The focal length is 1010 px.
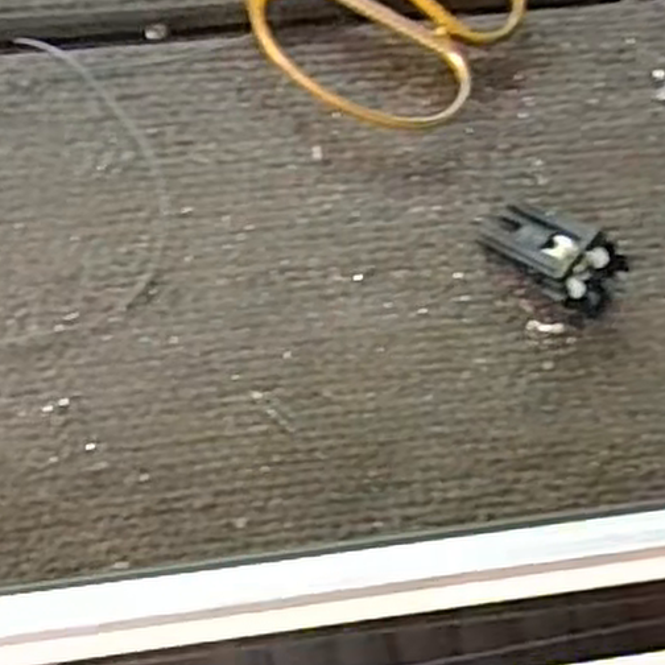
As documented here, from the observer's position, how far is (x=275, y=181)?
1.108ft

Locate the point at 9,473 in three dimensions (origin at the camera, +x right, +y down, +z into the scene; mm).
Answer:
(-102, 44, 314)

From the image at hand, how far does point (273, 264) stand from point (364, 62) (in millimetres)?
78

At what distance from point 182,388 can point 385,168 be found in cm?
10.2

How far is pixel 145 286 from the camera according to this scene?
0.33 meters

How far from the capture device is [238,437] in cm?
32.7

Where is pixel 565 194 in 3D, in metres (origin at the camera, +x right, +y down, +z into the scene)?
(0.080, -0.048, 0.354)

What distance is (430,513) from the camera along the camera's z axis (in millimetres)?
335

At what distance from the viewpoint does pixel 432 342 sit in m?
0.34

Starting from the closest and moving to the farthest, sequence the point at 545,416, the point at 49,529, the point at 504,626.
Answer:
the point at 504,626, the point at 49,529, the point at 545,416

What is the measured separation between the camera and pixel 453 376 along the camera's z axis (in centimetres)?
34.1

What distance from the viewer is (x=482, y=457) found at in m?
0.34

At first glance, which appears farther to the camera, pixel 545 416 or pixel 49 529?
pixel 545 416

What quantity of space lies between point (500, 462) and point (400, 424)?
1.41 inches

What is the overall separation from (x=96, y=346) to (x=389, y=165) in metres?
0.12

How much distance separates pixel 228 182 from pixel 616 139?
0.449 feet

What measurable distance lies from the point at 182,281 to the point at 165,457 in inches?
2.26

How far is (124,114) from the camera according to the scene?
33.2 centimetres

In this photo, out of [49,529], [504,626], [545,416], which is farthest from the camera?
[545,416]

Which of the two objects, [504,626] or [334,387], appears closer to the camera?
[504,626]

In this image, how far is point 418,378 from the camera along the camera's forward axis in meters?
0.34

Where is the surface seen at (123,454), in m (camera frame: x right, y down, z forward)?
(-0.067, 0.039, 0.320)
